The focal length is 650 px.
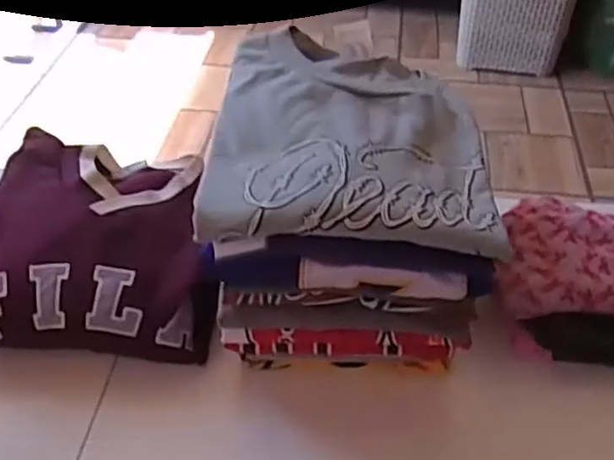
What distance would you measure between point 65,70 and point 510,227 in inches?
80.06

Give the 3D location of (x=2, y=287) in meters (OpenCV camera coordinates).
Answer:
(-0.285, 0.054, 0.628)

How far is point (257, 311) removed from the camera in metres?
0.569

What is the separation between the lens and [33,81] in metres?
2.238

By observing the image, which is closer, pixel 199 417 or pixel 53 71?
pixel 199 417

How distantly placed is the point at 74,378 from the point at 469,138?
1.444 feet

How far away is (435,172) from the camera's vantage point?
533 mm

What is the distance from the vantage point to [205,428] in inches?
25.24

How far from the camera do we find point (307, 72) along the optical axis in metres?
0.599

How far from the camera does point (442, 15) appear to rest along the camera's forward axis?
2.703 m

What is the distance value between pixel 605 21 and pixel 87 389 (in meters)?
2.161

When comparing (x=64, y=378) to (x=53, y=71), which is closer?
(x=64, y=378)

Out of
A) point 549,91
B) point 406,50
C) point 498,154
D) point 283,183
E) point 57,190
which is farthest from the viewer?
point 406,50

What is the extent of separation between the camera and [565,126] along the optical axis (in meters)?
2.135

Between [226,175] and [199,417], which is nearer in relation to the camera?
[226,175]

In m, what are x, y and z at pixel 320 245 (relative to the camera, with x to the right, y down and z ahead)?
(0.011, 0.012, 0.502)

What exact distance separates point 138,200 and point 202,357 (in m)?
0.177

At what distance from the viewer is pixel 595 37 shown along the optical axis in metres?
2.243

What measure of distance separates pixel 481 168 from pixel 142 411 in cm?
39.2

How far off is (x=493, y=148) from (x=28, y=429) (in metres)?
1.667

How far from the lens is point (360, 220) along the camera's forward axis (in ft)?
1.548

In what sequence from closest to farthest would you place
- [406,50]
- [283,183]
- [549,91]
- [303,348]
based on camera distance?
[283,183], [303,348], [549,91], [406,50]

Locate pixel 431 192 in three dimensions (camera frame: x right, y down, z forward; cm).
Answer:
(9.8, -3.0, 50.5)
